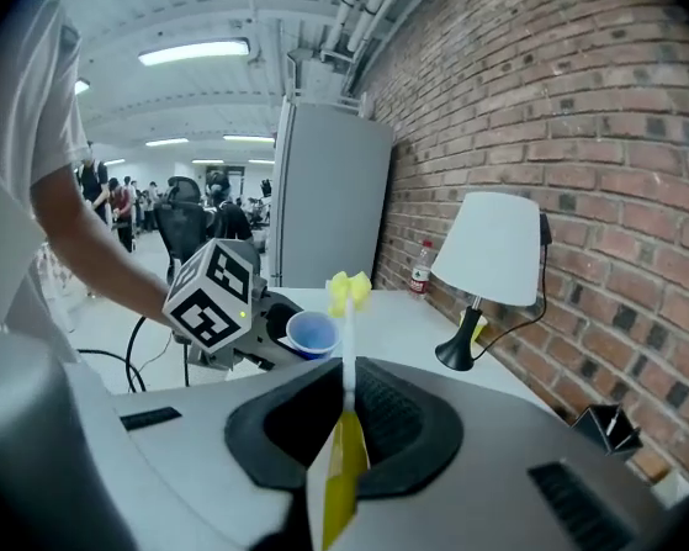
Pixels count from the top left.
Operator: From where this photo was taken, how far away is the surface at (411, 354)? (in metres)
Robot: That's 0.399 m.
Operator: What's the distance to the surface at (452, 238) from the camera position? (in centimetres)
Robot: Its depth is about 31.6 cm.
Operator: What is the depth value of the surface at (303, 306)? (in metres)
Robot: I'd say 0.549 m.
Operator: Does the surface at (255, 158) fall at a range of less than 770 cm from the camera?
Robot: Yes
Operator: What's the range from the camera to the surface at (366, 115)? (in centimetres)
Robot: That's 116.0 cm.
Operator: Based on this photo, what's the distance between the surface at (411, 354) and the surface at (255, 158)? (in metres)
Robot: It's about 5.078 m.
